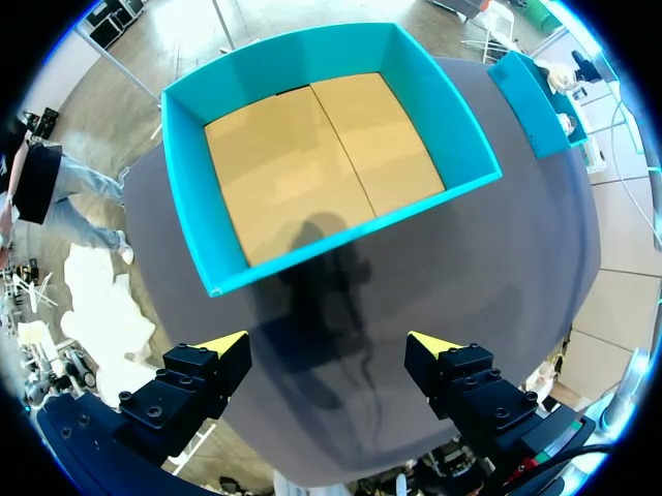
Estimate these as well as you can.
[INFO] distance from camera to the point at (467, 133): 8.8 in
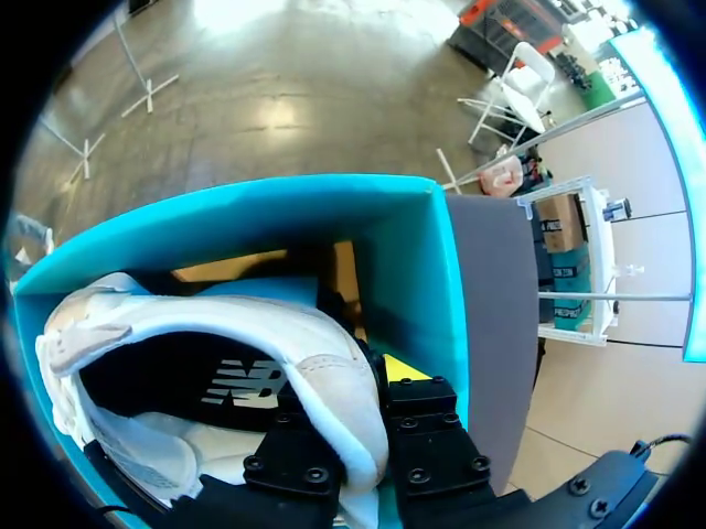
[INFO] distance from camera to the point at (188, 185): 31.1 in
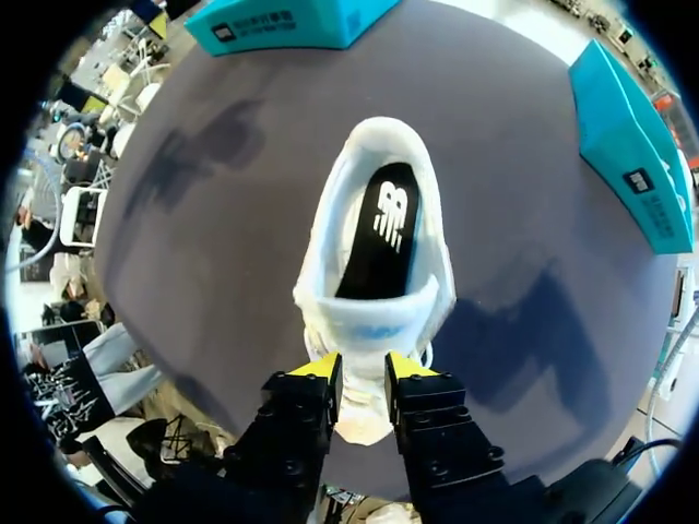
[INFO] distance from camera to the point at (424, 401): 3.0 in
